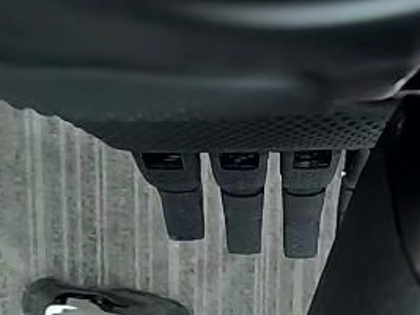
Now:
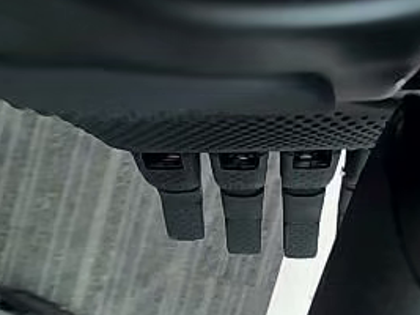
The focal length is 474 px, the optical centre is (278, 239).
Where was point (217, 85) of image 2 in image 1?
on the gripper
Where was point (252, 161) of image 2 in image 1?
on the gripper
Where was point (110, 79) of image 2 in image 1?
on the gripper
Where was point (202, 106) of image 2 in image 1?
on the gripper
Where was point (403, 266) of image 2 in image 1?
on the gripper
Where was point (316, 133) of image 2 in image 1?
on the gripper
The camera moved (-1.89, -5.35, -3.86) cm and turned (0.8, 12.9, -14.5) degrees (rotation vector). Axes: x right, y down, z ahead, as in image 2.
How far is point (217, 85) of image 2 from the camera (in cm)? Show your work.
In image 1: it moves with the camera, so can't triangulate
Depth ~ 6.4 cm
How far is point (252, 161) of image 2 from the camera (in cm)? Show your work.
In image 1: it moves with the camera, so can't triangulate
Depth ~ 15.6 cm
